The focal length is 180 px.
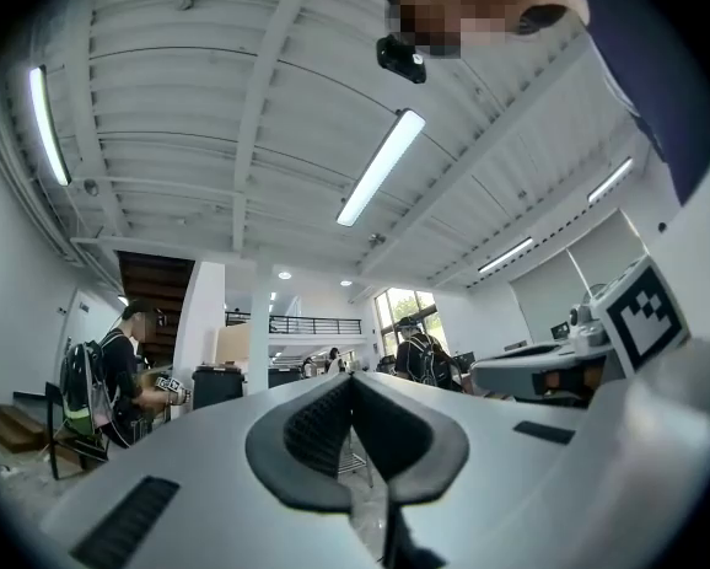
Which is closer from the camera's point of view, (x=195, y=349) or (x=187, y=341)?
(x=187, y=341)

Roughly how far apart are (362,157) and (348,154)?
13.8 cm

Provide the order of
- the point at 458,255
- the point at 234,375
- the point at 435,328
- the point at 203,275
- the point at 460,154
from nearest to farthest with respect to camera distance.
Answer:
the point at 460,154
the point at 234,375
the point at 203,275
the point at 458,255
the point at 435,328

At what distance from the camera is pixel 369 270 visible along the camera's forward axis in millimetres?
2838

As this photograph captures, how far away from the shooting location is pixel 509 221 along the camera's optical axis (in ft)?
7.818

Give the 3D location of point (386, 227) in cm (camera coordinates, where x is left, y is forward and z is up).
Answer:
(-40.3, 231.1, 72.8)

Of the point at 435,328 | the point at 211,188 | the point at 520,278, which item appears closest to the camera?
the point at 211,188

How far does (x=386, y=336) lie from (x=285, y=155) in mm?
5456

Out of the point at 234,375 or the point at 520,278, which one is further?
the point at 520,278

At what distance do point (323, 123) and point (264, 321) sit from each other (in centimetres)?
195.9

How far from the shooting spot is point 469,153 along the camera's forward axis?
1387 mm

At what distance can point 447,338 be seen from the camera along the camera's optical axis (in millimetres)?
5049

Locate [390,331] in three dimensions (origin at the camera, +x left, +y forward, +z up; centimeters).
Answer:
(-110.8, 570.3, -147.6)

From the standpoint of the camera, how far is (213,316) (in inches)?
107.00

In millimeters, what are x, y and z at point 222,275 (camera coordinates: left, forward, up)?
(2662, 3264, 179)

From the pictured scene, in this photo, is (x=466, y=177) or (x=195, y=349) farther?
(x=195, y=349)

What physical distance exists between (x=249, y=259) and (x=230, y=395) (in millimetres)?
1577

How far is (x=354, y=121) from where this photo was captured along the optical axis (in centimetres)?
116.0

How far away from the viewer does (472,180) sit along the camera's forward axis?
1.728m

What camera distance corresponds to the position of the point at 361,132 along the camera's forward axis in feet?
4.091

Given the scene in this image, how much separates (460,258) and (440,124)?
100.62 inches

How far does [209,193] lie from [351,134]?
1.457 m

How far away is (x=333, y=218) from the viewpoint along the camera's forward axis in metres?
2.054
